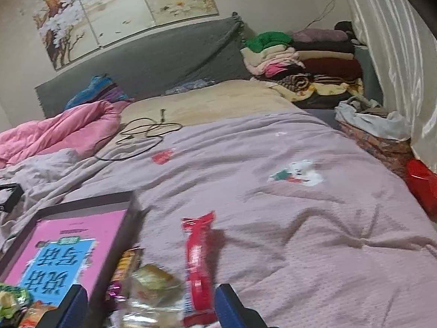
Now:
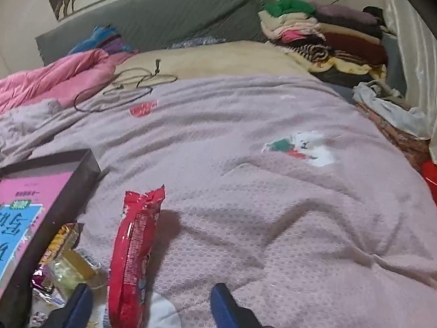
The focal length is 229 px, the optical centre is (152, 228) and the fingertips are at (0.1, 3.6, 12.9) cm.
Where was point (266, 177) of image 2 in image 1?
[276, 199]
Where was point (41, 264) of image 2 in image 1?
[115, 280]
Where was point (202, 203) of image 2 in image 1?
[237, 221]
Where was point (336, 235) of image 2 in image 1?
[331, 229]
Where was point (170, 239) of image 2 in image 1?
[220, 248]
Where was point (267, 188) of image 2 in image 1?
[278, 206]
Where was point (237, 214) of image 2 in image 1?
[263, 225]
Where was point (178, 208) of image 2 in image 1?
[221, 227]
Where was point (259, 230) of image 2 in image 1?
[278, 234]
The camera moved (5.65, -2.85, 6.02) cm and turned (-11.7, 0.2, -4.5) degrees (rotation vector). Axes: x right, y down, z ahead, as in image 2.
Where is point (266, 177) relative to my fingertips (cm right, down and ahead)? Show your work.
In image 1: (276, 199)
Lens distortion: too large to triangulate
Estimated depth ≈ 18.6 cm
Right of the camera ≈ 10.4 cm
Down from the camera ≈ -4.6 cm
From the fingertips = (right, down, depth) - fingertips = (10.4, -4.6, 18.6) - (0.1, 3.6, 12.9) = (10.3, -8.2, 5.7) cm
Would closing now pinch that exact spot? no
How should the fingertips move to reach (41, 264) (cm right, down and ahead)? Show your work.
In image 1: (115, 280)
Lens distortion: too large to triangulate
Estimated depth ≈ 18.8 cm
Right of the camera ≈ -10.0 cm
Down from the camera ≈ 3.3 cm
From the fingertips = (right, down, depth) - fingertips = (-10.0, 3.3, 18.8) - (0.1, 3.6, 12.9) = (-10.1, -0.3, 5.9) cm
Would closing now pinch that exact spot? no
